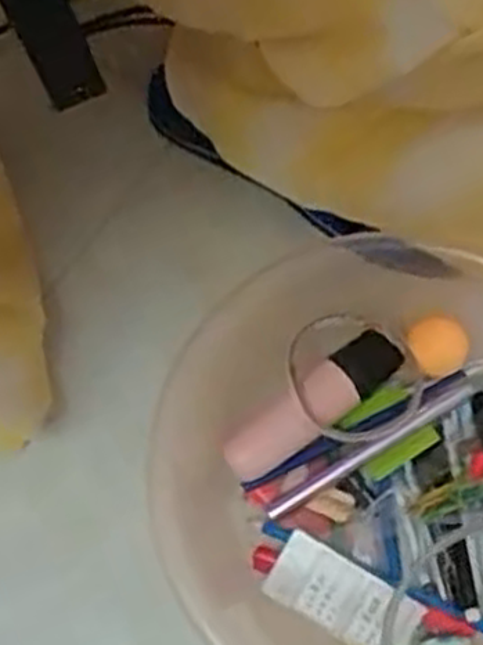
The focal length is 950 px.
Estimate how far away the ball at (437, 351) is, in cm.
60.1
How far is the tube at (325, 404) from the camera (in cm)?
59.9
